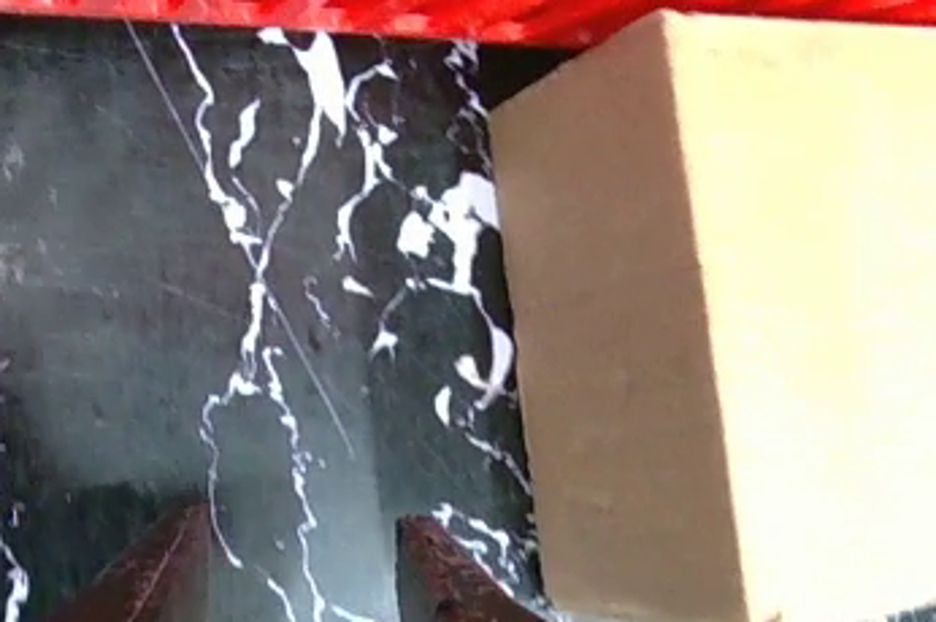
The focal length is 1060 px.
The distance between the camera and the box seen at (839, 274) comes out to 0.161 m.
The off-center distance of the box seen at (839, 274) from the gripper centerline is 0.083 m right.
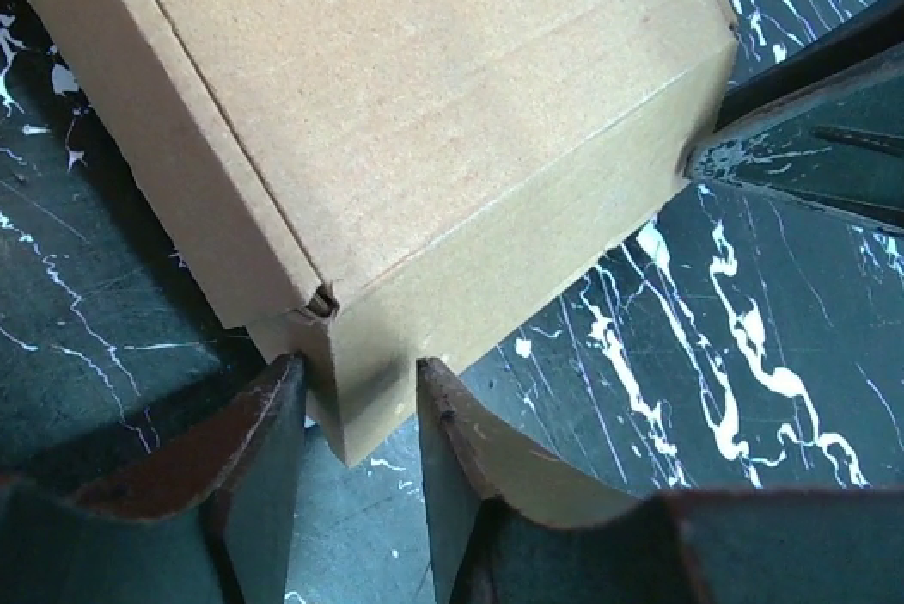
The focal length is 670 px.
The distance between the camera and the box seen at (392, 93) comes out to 0.143 m.
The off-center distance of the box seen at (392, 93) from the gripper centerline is 0.007 m right.
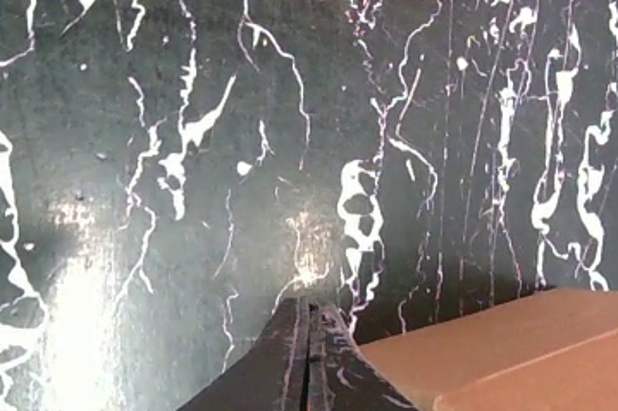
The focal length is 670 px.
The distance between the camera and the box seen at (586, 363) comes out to 0.253 m.
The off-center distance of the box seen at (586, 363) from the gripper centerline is 0.104 m right.
